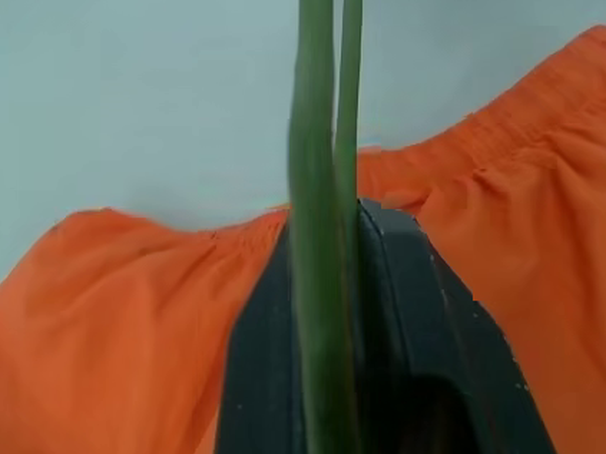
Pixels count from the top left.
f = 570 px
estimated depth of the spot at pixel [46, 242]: 231 millimeters
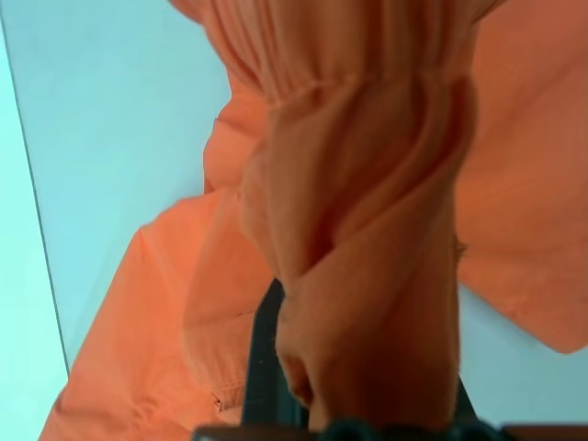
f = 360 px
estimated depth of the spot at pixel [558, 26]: 142 millimeters
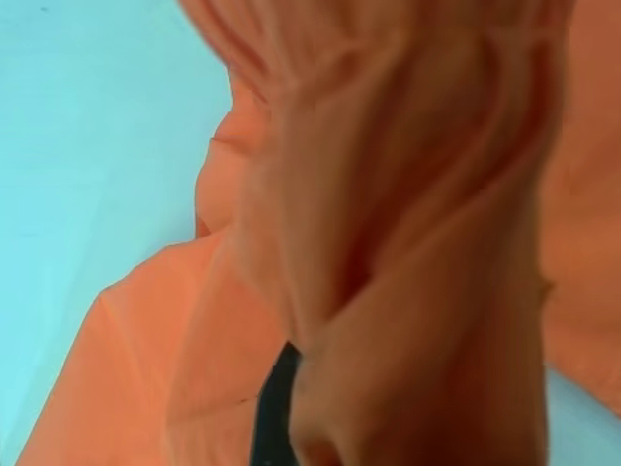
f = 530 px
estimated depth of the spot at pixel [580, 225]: 151 millimeters
